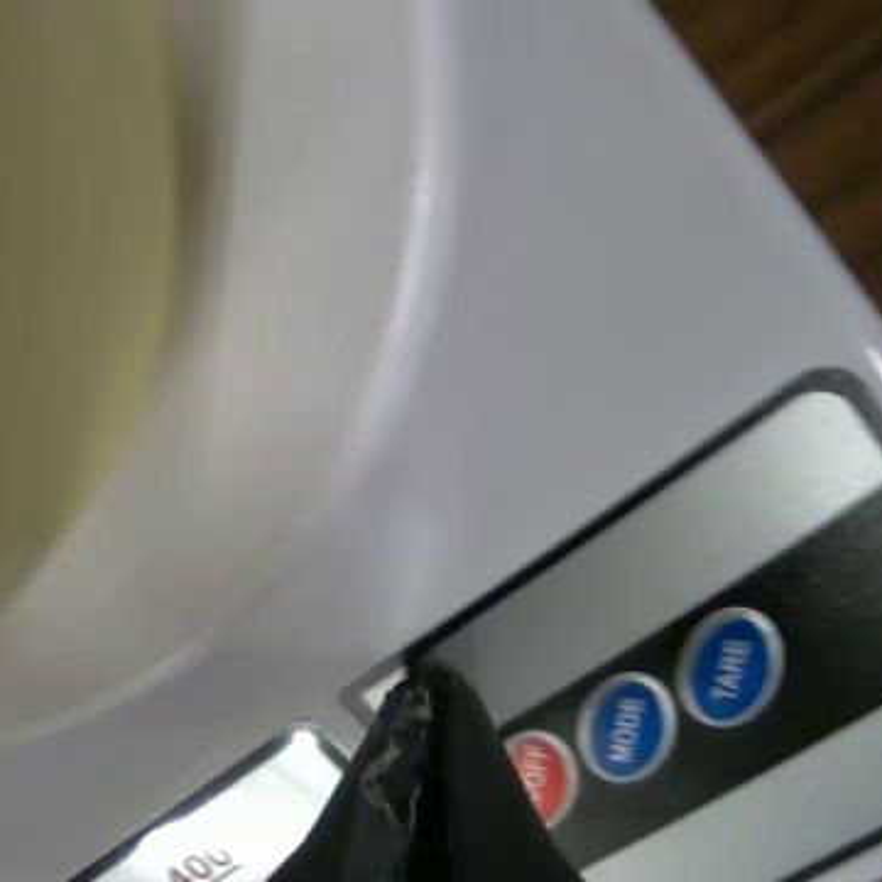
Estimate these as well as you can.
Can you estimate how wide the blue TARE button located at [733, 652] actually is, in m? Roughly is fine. 0.01 meters
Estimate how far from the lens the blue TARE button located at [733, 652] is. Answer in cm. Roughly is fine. 9 centimeters
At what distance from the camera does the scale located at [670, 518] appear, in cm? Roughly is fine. 9 centimeters
